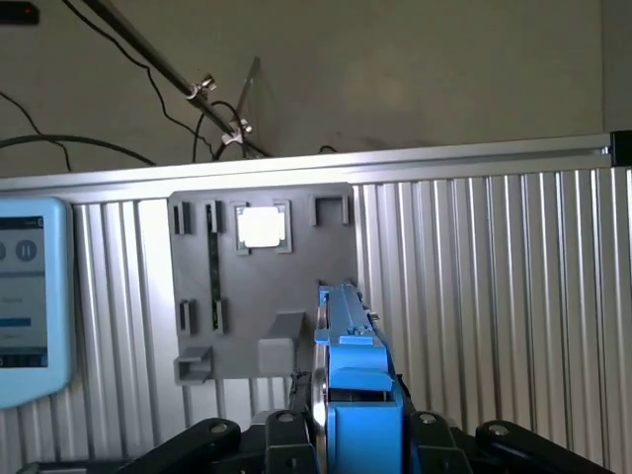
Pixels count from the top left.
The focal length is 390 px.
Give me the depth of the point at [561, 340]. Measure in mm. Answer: Somewhere near 440 millimetres.
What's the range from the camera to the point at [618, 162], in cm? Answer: I'd say 43.1 centimetres.
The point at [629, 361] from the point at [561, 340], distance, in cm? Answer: My estimate is 8.1 centimetres.
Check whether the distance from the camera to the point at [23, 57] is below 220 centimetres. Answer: yes
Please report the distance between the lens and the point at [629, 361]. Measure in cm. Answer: The depth is 43.9 centimetres.
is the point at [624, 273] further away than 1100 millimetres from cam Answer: no
